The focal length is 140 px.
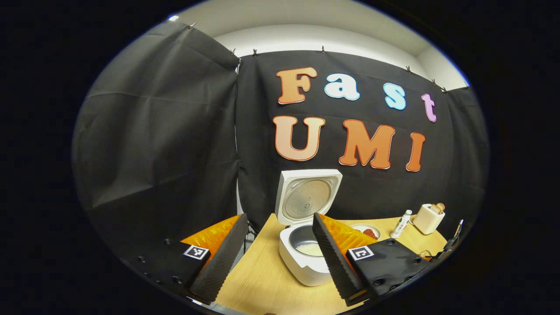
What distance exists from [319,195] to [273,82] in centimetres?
88.9

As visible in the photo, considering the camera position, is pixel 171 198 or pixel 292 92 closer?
pixel 171 198

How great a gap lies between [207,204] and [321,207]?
0.62 m

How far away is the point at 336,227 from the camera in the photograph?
0.11 meters

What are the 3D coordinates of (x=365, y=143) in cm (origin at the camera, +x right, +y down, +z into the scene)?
(52.8, -10.2, 73.5)

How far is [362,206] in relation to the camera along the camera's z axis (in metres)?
0.76

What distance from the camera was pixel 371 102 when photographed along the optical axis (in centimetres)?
69.2

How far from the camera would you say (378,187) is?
2.360 feet

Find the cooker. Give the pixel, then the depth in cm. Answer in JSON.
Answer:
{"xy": [306, 258], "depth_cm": 30.0}

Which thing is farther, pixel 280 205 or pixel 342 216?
pixel 342 216

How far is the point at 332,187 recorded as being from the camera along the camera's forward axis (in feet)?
1.54

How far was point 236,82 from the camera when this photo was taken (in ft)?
3.04

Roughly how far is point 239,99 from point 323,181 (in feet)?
2.89

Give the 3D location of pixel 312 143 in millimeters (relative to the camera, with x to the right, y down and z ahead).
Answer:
(209, -99, 838)

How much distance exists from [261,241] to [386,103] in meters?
1.17

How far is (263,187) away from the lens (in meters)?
1.01

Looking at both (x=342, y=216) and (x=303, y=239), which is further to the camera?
(x=342, y=216)

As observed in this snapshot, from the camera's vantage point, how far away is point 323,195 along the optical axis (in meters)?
0.47
